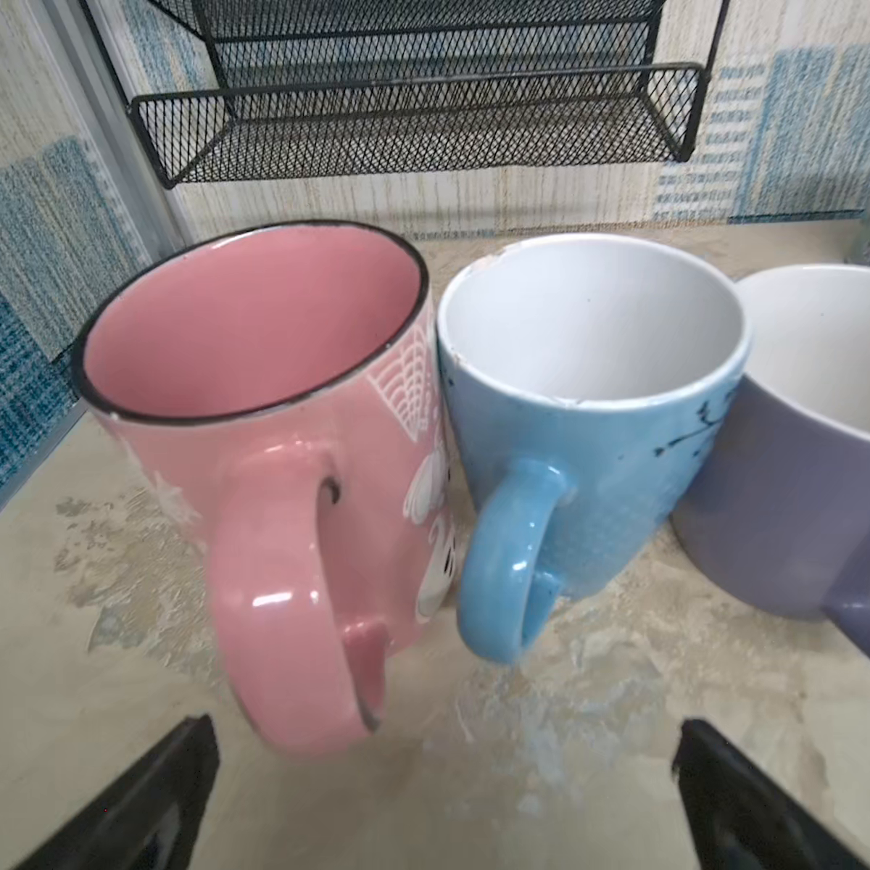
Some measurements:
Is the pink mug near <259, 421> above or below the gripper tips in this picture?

above

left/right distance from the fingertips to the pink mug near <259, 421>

3.3 cm to the left

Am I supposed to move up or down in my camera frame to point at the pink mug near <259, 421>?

up

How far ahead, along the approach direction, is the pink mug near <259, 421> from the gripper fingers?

2.0 cm

